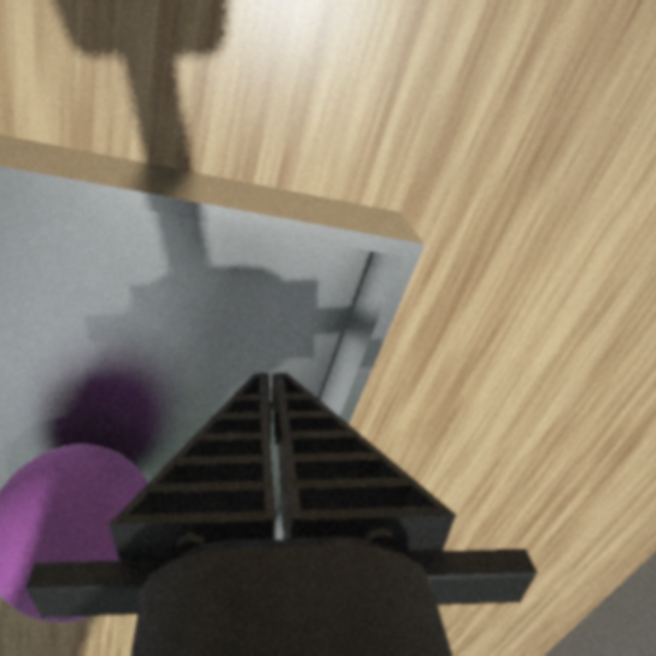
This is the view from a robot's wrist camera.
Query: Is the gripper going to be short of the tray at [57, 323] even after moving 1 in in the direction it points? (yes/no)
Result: yes
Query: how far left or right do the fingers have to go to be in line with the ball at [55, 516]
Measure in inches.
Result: left: 3.0 in
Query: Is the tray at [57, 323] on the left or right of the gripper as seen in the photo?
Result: left
